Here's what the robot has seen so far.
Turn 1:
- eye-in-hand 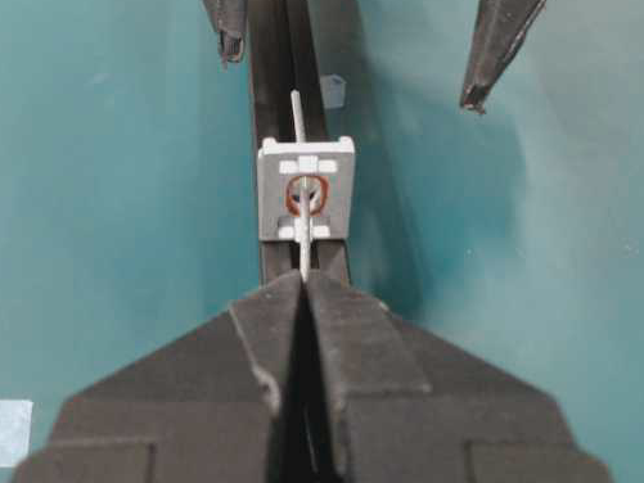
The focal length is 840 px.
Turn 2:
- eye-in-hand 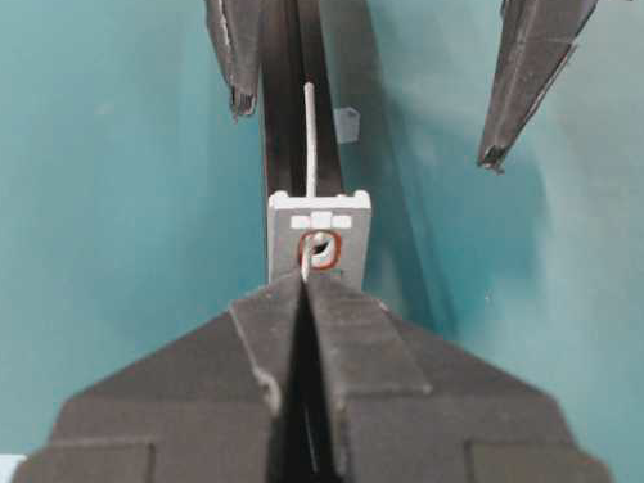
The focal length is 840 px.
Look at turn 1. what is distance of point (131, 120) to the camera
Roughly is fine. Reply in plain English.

The distance from the camera to point (131, 120) is 26 cm.

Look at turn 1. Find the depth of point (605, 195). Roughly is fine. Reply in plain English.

The depth of point (605, 195) is 26 cm.

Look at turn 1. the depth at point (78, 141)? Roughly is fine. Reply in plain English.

The scene depth at point (78, 141) is 25 cm.

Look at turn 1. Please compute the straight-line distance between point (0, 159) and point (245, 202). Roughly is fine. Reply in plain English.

The distance separating point (0, 159) and point (245, 202) is roughly 7 cm.

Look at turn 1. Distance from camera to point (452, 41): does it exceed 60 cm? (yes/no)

no

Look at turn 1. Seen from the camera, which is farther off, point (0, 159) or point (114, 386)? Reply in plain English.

Looking at point (0, 159) and point (114, 386), the one further back is point (0, 159).

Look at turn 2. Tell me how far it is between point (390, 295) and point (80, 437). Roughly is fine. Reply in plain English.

A string stretched from point (390, 295) to point (80, 437) would measure 16 cm.

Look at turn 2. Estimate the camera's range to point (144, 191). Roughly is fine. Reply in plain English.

Along the camera's viewing axis, point (144, 191) is 24 cm out.

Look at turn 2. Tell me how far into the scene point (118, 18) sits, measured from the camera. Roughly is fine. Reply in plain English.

Point (118, 18) appears at a camera distance of 30 cm.

